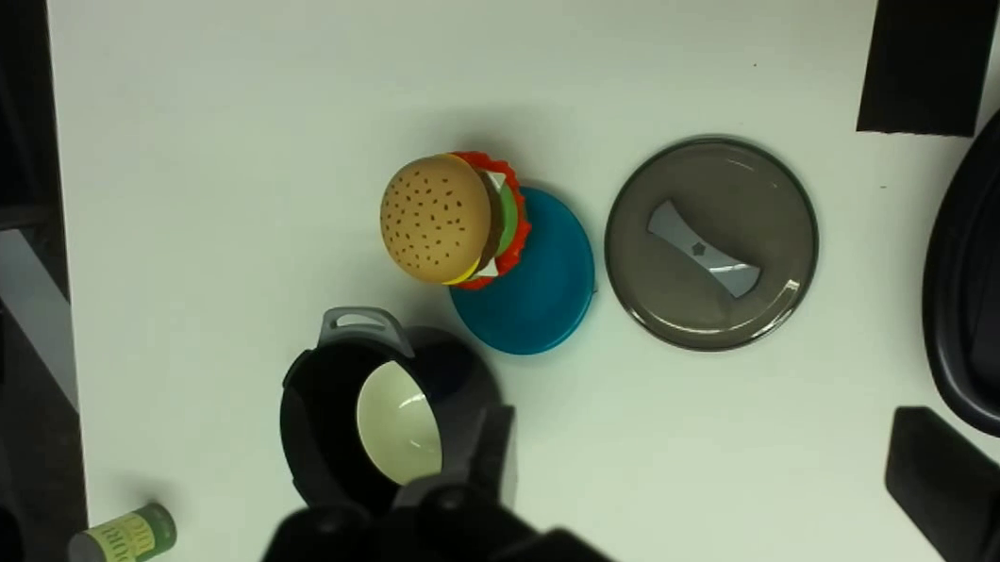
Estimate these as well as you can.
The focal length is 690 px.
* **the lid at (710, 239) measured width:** 11 cm
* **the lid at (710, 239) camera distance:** 37 cm
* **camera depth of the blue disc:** 42 cm
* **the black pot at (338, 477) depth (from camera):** 43 cm
